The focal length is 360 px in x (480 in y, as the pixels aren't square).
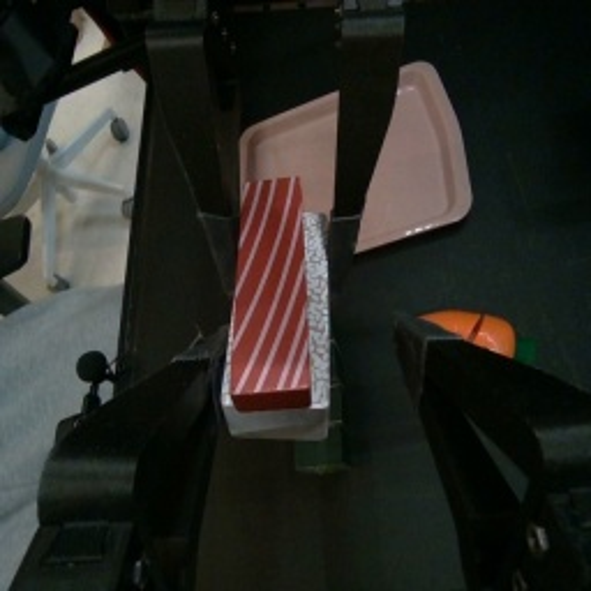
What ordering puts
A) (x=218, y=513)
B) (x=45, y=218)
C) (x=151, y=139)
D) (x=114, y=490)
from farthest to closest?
(x=45, y=218), (x=151, y=139), (x=218, y=513), (x=114, y=490)

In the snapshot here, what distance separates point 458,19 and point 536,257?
9.22 inches

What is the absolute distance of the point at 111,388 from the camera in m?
0.387

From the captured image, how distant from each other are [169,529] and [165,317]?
1.027 feet

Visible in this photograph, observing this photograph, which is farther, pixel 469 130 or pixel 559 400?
pixel 469 130

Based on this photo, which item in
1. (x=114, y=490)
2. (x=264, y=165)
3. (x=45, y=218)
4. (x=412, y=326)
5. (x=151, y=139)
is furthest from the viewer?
(x=45, y=218)

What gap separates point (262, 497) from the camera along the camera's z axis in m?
0.300

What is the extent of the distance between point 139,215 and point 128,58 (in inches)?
9.07

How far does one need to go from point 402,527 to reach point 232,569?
137 millimetres

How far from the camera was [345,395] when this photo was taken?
30.4cm

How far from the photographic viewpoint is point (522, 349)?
25.1cm

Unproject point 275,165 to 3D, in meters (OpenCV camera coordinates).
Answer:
(-0.024, -0.107, 0.402)

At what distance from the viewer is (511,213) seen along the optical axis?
313 mm

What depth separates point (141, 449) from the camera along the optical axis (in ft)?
0.239

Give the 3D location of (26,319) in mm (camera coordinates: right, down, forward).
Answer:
(-461, 33, 611)

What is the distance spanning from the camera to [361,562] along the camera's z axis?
26.4 centimetres

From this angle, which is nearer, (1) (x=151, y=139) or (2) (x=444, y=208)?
(2) (x=444, y=208)

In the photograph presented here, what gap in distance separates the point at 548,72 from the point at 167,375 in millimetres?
412

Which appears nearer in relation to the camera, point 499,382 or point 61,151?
point 499,382

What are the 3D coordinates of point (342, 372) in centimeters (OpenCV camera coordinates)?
(3.9, 5.1, 31.1)

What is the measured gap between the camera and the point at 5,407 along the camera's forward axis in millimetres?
529

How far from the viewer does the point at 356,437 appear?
29.3 cm

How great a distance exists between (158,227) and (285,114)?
0.183 m
